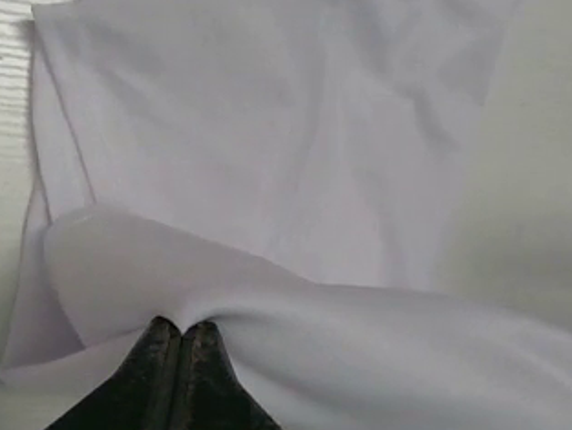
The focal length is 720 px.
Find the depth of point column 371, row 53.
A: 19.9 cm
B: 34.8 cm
B
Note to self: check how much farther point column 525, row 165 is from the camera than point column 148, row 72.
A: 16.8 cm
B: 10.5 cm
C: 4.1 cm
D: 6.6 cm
B
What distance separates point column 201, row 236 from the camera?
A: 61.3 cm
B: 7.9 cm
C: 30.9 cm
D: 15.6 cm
C
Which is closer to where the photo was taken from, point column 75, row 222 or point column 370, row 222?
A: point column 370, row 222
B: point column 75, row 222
B
